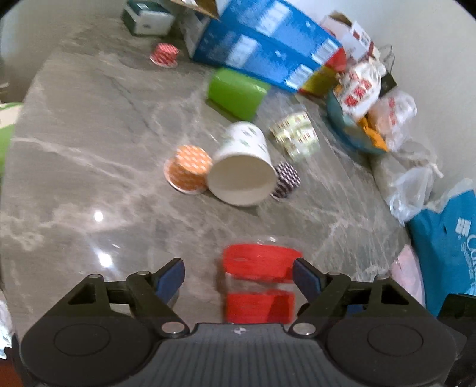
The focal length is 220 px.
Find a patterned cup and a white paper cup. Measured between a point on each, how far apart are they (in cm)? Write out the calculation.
Patterned cup: at (248, 144), depth: about 20.9 cm
White paper cup: at (242, 167), depth: about 20.7 cm
Gap in the image plane: about 2.4 cm
Depth gap = 20.9 - 20.7 = 0.2 cm
Total distance = sqrt(gap in the image plane^2 + depth gap^2) = sqrt(2.4^2 + 0.2^2) = 2.4 cm
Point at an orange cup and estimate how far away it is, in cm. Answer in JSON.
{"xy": [187, 168], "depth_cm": 20.4}
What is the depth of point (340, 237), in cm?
32.8
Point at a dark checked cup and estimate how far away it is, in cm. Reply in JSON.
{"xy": [286, 180], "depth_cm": 26.9}
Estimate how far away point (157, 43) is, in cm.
34.2
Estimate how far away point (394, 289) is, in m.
0.074
